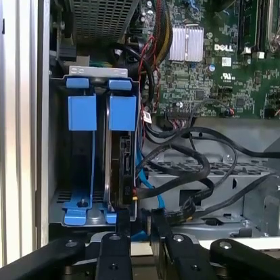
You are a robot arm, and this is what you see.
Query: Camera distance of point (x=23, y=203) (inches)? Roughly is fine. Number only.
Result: 13
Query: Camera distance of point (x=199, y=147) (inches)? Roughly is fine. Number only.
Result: 15
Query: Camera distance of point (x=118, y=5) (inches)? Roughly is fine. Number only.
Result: 8
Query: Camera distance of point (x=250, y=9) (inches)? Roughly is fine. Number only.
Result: 14
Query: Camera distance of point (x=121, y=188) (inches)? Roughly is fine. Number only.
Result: 8
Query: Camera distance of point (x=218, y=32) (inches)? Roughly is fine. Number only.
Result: 14
